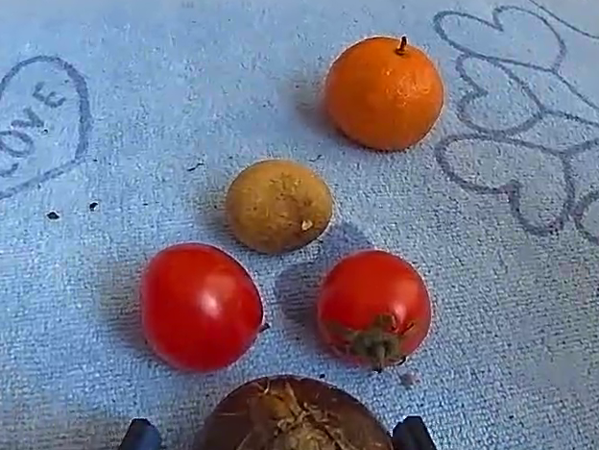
[request] In the camera view, does sliding the orange at (380, 87) away from the red tomato at (199, 303) mean moving it left or right?
[reply] right
[request] If we cropped this photo down to only its left half, would the red tomato at (199, 303) still be in it?
[reply] yes
